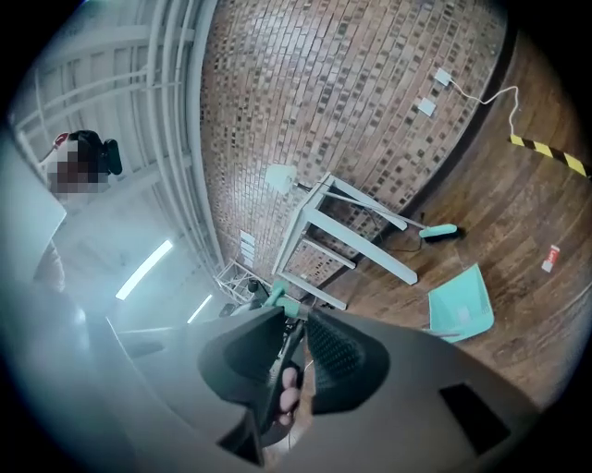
Pixel (x=405, y=184) has a depth from the camera of 79 cm.
The z-distance from the camera to pixel (x=358, y=238) is 62 cm.
In camera coordinates, pixel (x=222, y=193) has a depth of 175 cm.
Along the camera's viewing axis, pixel (x=200, y=256) is 283 cm out.
